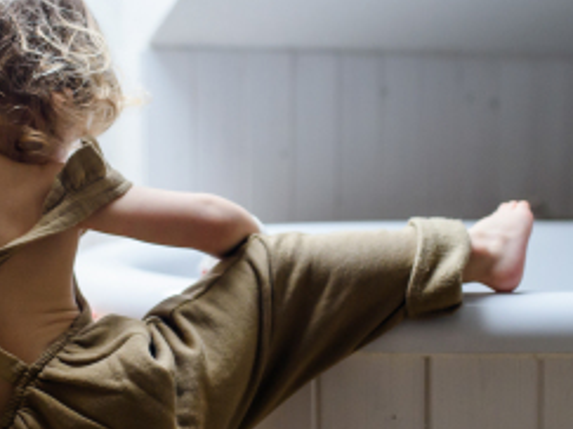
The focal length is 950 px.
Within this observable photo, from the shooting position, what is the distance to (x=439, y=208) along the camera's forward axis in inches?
77.2

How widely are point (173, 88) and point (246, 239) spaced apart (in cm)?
94

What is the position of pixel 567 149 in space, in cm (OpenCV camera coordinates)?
(60, -14, 205)

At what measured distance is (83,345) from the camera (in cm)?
75

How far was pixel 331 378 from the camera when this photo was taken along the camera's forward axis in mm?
802

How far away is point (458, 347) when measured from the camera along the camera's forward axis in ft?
2.56

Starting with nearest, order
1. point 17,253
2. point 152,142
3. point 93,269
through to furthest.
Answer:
point 17,253
point 93,269
point 152,142

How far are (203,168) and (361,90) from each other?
0.36m

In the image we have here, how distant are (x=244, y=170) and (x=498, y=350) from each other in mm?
1057

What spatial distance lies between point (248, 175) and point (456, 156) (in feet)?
1.49

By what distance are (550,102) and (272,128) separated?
0.63m

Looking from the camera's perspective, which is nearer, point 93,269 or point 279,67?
point 93,269

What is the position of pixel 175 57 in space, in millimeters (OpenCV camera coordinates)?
(-202, -284, 1731)

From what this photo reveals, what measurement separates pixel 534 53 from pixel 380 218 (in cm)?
48

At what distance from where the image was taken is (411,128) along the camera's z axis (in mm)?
1920

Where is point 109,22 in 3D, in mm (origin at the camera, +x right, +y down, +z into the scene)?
(-331, -358, 1780)

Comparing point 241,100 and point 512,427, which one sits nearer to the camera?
point 512,427

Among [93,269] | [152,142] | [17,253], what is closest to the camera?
[17,253]

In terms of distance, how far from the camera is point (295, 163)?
1.83m

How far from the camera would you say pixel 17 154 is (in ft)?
2.46

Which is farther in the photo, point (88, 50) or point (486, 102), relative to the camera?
point (486, 102)

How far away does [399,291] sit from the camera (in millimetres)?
793

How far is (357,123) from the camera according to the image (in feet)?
6.16
